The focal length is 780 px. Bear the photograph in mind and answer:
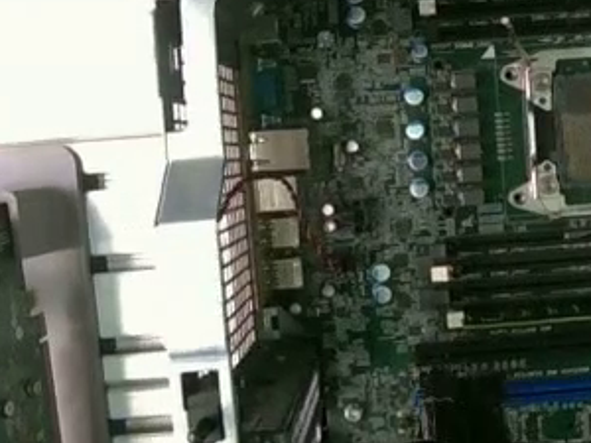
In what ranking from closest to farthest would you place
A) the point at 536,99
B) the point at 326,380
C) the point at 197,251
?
the point at 197,251
the point at 536,99
the point at 326,380

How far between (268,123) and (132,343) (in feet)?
0.425

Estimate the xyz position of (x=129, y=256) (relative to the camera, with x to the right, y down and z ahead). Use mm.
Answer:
(-78, 16, 388)

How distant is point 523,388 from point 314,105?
6.32 inches

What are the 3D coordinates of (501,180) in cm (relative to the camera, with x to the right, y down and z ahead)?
(9.3, -1.9, 34.2)

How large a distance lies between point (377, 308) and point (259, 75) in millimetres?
117

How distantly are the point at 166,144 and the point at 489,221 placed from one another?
17.4cm

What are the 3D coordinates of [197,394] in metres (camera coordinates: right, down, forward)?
(-0.025, 0.045, 0.214)

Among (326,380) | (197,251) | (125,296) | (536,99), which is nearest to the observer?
(197,251)

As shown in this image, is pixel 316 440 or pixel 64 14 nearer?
pixel 316 440

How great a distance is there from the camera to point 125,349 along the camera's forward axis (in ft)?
1.291

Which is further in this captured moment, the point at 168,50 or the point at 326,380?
the point at 326,380

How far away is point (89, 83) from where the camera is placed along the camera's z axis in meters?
0.383

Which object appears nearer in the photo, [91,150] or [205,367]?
[205,367]

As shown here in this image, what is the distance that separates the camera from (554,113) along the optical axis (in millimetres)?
335

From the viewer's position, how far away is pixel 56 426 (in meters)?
0.382

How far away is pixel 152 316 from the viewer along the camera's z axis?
15.32 inches

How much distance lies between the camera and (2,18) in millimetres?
386

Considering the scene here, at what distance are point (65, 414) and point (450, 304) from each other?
0.192 m

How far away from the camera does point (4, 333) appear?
0.345 meters

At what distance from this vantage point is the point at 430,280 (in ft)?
1.151

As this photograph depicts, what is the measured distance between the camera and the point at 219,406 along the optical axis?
0.214 meters

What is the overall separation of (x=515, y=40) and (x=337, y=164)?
0.098 meters
